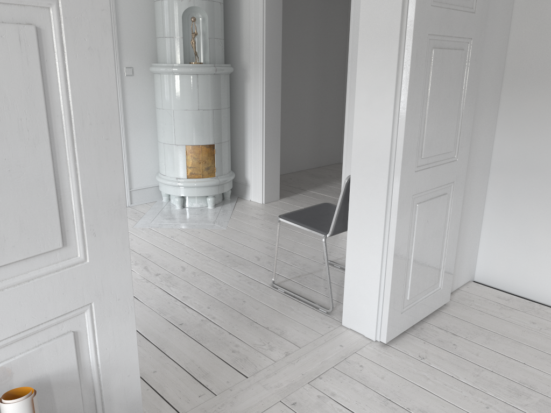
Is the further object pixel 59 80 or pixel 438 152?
pixel 438 152

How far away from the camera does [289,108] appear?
590 cm

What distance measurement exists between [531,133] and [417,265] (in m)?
1.10

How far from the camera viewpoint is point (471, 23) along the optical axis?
2.28 m

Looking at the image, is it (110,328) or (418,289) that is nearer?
(110,328)

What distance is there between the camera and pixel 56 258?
112cm

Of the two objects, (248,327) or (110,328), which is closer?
(110,328)

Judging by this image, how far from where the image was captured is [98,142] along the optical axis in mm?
1148

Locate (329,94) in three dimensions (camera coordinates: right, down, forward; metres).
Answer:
(0.71, -1.47, 6.35)

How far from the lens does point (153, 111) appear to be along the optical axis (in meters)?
4.64

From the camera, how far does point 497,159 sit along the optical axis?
9.63 ft

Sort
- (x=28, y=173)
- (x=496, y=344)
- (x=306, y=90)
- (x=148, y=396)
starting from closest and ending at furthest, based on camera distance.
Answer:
(x=28, y=173)
(x=148, y=396)
(x=496, y=344)
(x=306, y=90)

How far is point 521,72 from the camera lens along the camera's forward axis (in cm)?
275

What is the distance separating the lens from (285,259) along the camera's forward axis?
3.45 m

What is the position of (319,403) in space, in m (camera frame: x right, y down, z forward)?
(0.19, 0.83, 2.00)

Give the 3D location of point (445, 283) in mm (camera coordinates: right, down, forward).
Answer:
(970, 451, 2726)

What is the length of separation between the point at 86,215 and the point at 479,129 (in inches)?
91.9

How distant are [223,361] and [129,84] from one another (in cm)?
304

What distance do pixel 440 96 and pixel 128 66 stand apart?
10.2 feet

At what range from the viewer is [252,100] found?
4.61 m

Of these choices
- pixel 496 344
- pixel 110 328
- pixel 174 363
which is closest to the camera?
pixel 110 328

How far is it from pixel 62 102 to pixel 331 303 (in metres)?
1.96

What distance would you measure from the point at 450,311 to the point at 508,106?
4.12 feet
